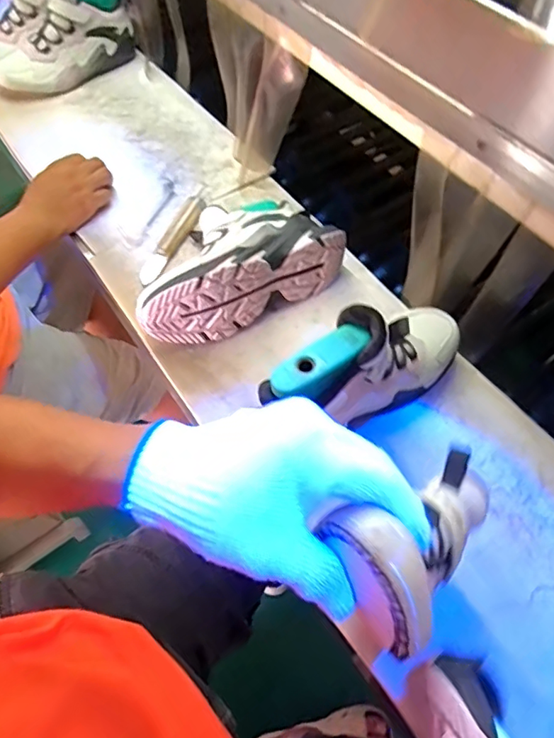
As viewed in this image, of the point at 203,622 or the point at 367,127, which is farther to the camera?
the point at 367,127

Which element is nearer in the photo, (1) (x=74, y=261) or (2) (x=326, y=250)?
(2) (x=326, y=250)

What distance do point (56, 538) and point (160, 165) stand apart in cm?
82.2

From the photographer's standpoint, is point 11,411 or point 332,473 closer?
point 332,473

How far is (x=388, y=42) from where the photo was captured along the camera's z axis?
58.3cm

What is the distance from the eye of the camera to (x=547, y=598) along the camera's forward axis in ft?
1.563

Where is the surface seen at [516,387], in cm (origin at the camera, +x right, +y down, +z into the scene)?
(28.7, 2.2, 62.6)

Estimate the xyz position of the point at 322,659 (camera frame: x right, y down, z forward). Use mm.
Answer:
(92, 582, 1047)

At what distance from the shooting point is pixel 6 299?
79.5cm

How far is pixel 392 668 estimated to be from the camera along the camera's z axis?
0.439 meters

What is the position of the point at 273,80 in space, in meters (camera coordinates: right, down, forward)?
(-0.005, -0.357, 0.645)

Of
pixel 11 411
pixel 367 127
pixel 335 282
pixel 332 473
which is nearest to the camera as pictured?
pixel 332 473

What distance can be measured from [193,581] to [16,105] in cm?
82.3

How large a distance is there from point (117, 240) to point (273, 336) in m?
0.266

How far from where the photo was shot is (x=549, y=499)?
0.521 meters

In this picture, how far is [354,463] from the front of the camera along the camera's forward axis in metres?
0.267

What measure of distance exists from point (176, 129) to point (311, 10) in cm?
36.1

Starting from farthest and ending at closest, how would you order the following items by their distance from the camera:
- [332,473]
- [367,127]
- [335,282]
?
[367,127]
[335,282]
[332,473]

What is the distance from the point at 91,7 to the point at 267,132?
0.441 meters

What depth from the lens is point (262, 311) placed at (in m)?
0.625

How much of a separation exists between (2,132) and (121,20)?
29.2 centimetres

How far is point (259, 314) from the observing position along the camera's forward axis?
624 mm

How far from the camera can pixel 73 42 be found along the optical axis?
875 millimetres
